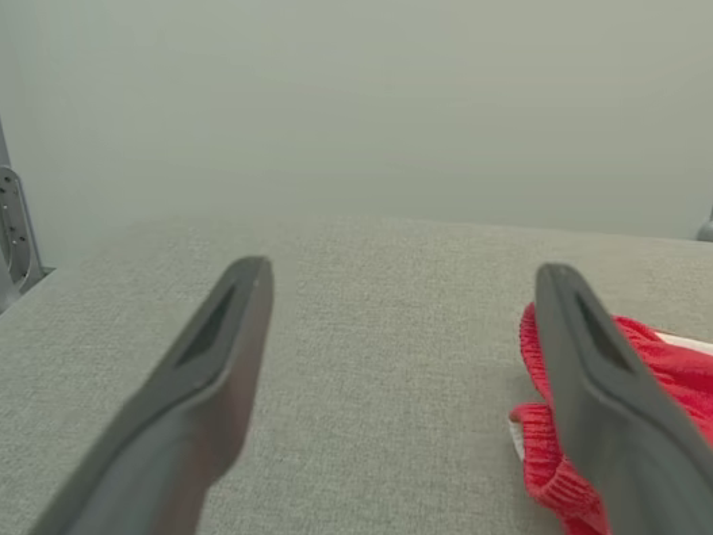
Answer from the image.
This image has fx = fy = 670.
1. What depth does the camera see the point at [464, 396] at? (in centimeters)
About 32.4cm
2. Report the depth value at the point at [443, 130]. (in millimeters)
About 837mm
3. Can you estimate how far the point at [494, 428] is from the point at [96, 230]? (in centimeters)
About 82.4cm
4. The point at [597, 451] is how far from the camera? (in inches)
About 3.4in
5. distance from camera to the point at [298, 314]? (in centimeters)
About 39.2cm
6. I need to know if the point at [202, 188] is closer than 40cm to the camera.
No
